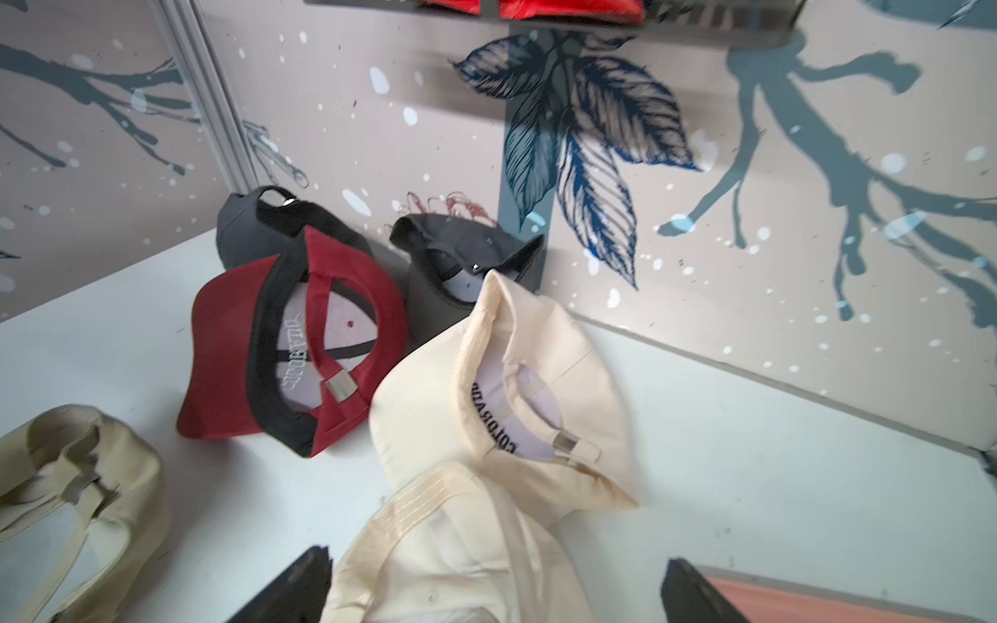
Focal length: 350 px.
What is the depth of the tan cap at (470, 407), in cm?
35.4
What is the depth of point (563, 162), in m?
0.467
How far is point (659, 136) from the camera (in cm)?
40.7
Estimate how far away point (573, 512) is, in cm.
31.5
